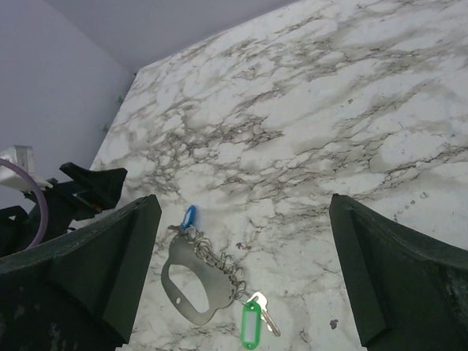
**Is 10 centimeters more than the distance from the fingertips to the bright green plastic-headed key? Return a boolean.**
false

